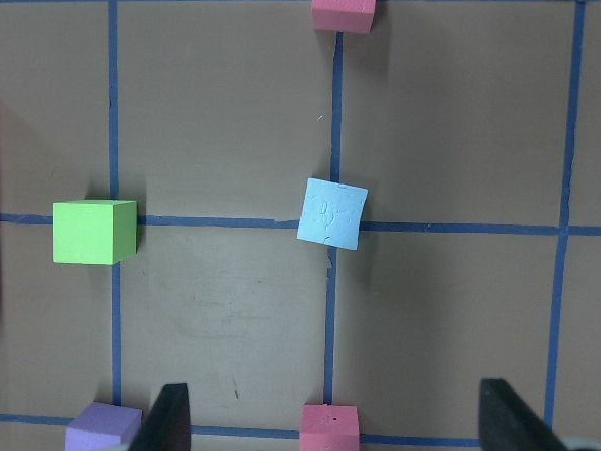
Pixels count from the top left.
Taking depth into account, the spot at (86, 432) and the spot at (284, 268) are 266 millimeters apart.
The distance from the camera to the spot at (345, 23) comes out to 463 millimeters.
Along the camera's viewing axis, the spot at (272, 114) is 502 millimeters out.
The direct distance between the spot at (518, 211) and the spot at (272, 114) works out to 277 millimeters.
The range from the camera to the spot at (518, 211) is 499 millimeters.
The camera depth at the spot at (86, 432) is 491 millimeters.
